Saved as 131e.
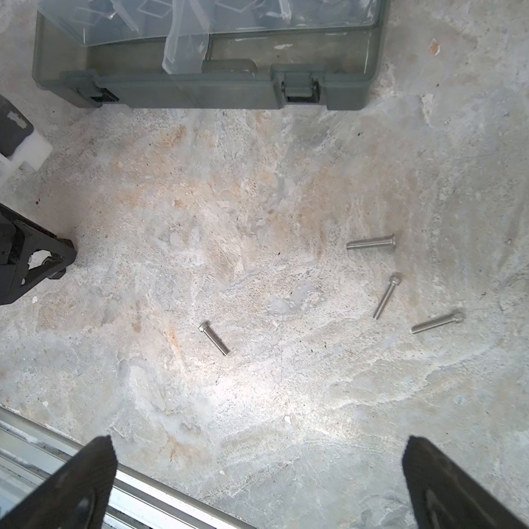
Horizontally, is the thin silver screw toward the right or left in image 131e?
right
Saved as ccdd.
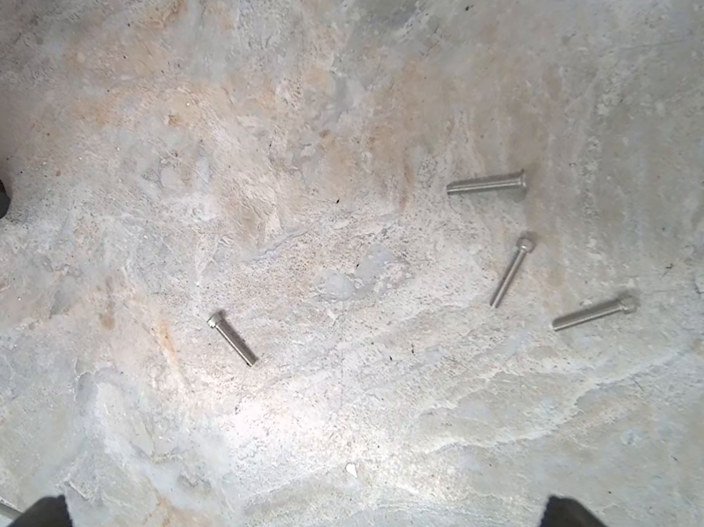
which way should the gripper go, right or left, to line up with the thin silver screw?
right
